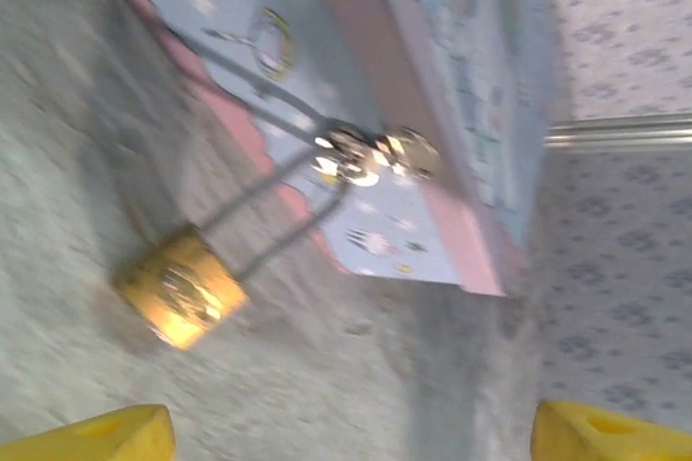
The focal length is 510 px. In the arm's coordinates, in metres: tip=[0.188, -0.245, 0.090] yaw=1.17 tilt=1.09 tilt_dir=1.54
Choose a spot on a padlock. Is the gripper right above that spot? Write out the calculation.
Padlock: pixel (183, 289)
Where the gripper would land: (86, 357)
Offset right in the image ≈ 0.017 m
Offset up in the image ≈ 0.017 m
Image right, in the arm's axes = (cos(yaw), sin(yaw)) = (cos(1.17), sin(1.17)) = (0.390, 0.921)
Image up, in the arm's axes = (-sin(yaw), cos(yaw)) = (-0.921, 0.390)
Move = offset right · image right + offset up · image up = 0.017 · (0.390, 0.921) + 0.017 · (-0.921, 0.390) = (-0.009, 0.022) m
Goal = tip + move = (0.188, -0.245) + (-0.009, 0.022) = (0.179, -0.223) m
Length of the move = √((-0.009)² + 0.022²) = 0.024 m
Lined up (within 0.02 m)? 0.024 ≥ 0.02, so no
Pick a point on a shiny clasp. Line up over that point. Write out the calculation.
Shiny clasp: pixel (369, 156)
Where the gripper would land: (86, 357)
Offset right in the image ≈ 0.060 m
Offset up in the image ≈ 0.051 m
Image right, in the arm's axes = (cos(yaw), sin(yaw)) = (cos(1.17), sin(1.17)) = (0.390, 0.921)
Image up, in the arm's axes = (-sin(yaw), cos(yaw)) = (-0.921, 0.390)
Move = offset right · image right + offset up · image up = 0.060 · (0.390, 0.921) + 0.051 · (-0.921, 0.390) = (-0.024, 0.075) m
Goal = tip + move = (0.188, -0.245) + (-0.024, 0.075) = (0.164, -0.170) m
Length of the move = √((-0.024)² + 0.075²) = 0.079 m
Lined up already (within 0.02 m)? 0.079 ≥ 0.02, so no
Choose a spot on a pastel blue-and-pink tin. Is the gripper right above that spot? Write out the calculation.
Pastel blue-and-pink tin: pixel (441, 68)
Where the gripper would land: (86, 357)
Offset right in the image ≈ 0.053 m
Offset up in the image ≈ 0.073 m
Image right, in the arm's axes = (cos(yaw), sin(yaw)) = (cos(1.17), sin(1.17)) = (0.390, 0.921)
Image up, in the arm's axes = (-sin(yaw), cos(yaw)) = (-0.921, 0.390)
Move = offset right · image right + offset up · image up = 0.053 · (0.390, 0.921) + 0.073 · (-0.921, 0.390) = (-0.047, 0.077) m
Goal = tip + move = (0.188, -0.245) + (-0.047, 0.077) = (0.141, -0.168) m
Length of the move = √((-0.047)² + 0.077²) = 0.090 m
Lined up (within 0.02 m)? 0.090 ≥ 0.02, so no
